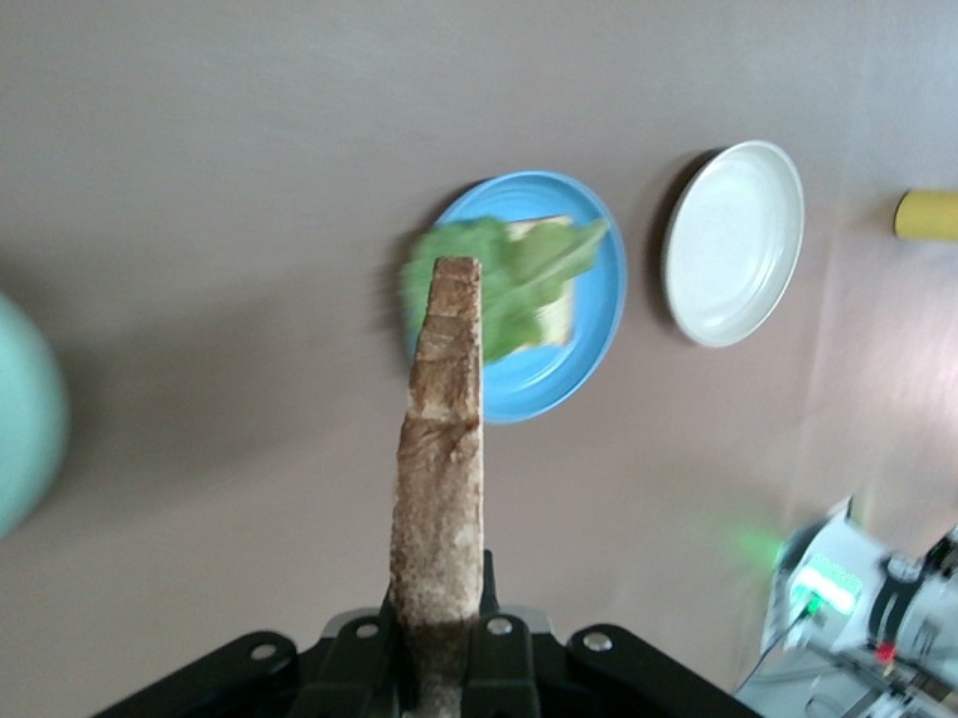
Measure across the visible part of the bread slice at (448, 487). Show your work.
Physical span: about 1.8 cm
Edges: (395, 487), (482, 487)
Span in pixels = 482 - 395 = 87 px
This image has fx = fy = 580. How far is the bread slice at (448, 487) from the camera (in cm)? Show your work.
Depth = focal length * physical span / span in pixels = 580 * 1.8 / 87 = 12.0 cm
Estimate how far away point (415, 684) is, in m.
0.118
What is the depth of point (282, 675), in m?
0.107
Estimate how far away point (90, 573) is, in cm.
37.1
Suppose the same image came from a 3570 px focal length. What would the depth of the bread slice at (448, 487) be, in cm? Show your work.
Depth = focal length * physical span / span in pixels = 3570 * 1.8 / 87 = 73.9 cm
